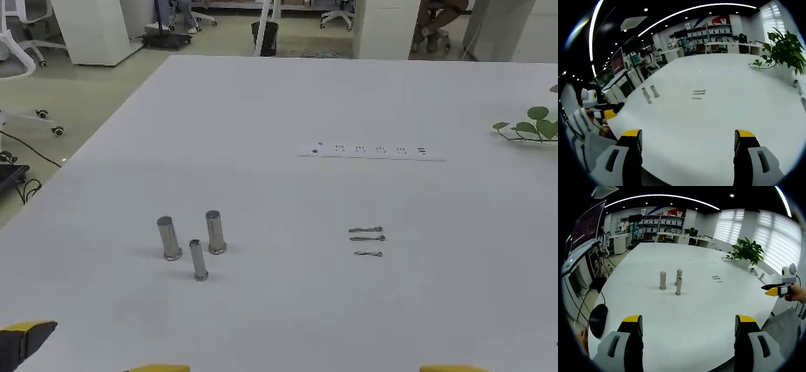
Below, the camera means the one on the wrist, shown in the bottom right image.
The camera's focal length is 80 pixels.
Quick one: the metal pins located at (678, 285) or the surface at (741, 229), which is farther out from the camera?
surface at (741, 229)
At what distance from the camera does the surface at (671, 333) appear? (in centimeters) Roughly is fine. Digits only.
16
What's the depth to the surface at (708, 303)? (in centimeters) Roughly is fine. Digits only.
27
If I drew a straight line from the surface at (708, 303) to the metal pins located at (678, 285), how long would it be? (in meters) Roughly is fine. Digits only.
0.12
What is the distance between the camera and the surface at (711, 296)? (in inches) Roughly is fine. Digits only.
12
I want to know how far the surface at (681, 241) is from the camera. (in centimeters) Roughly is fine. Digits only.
277
